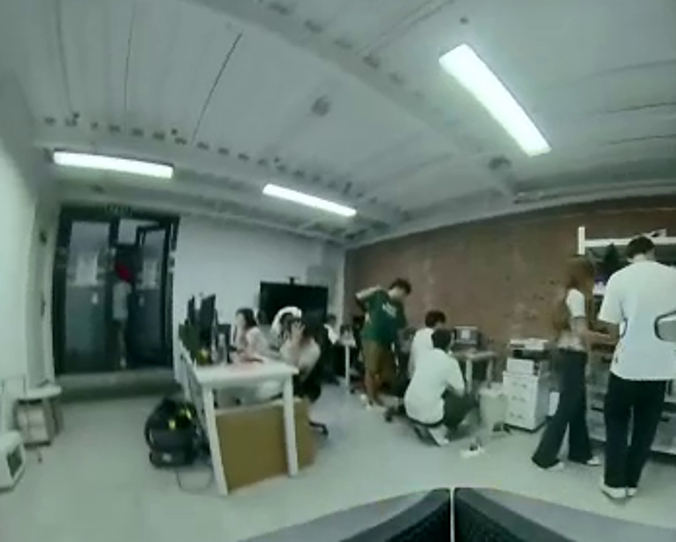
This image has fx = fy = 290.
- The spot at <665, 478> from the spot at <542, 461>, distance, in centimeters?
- 102.4 cm
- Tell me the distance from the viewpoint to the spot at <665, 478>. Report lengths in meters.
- 0.861 m
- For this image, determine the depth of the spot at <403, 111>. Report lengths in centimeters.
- 229.3 cm
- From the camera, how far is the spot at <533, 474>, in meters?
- 1.421 m
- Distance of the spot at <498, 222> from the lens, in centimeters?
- 343.9 cm
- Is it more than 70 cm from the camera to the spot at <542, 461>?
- Yes
